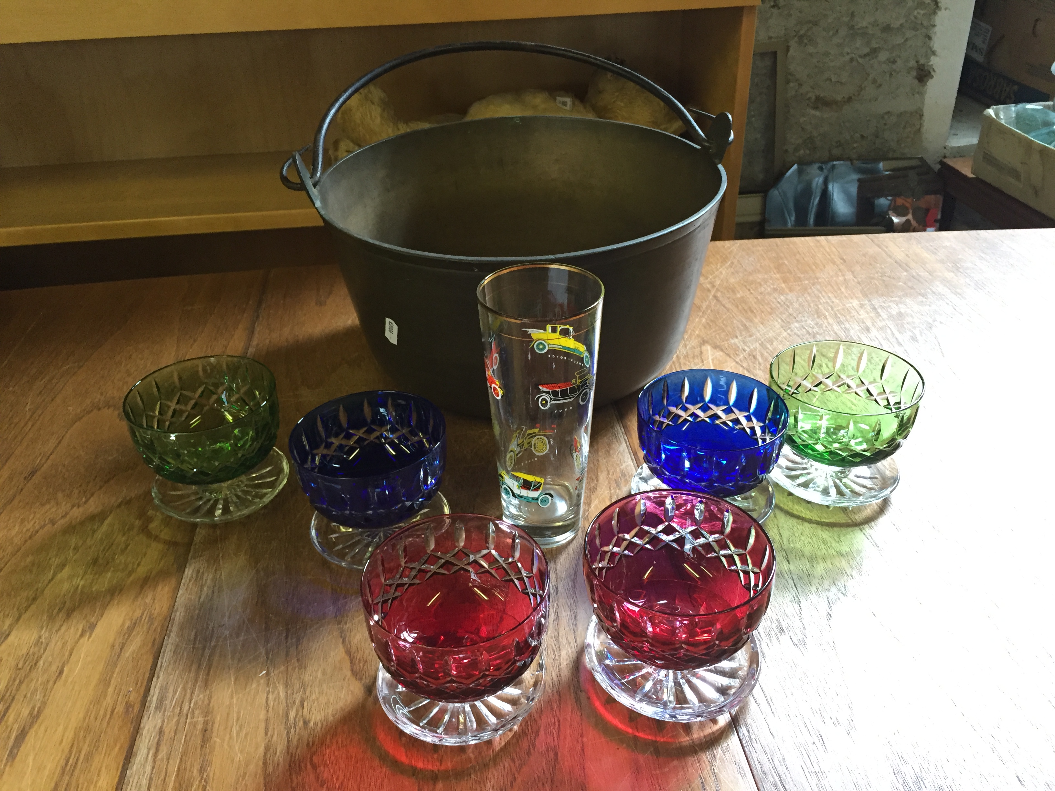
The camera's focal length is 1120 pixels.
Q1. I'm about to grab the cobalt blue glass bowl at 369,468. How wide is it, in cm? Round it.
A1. 10

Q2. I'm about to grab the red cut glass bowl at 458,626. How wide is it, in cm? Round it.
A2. 9

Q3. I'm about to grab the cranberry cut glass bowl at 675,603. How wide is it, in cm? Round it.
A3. 9

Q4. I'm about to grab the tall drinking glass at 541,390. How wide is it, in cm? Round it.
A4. 6

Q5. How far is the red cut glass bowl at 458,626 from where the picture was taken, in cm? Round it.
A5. 56

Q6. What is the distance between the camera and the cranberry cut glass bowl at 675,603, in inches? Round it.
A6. 22

